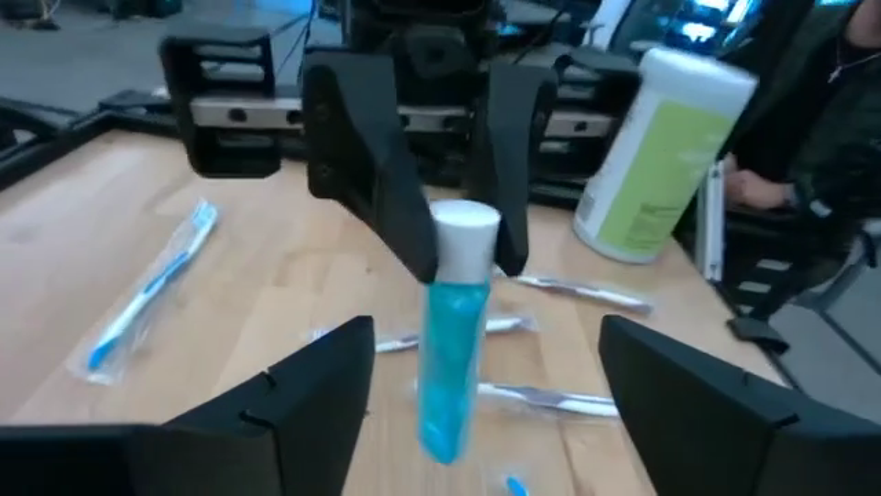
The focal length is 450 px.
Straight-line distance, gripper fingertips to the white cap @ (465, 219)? 35 millimeters
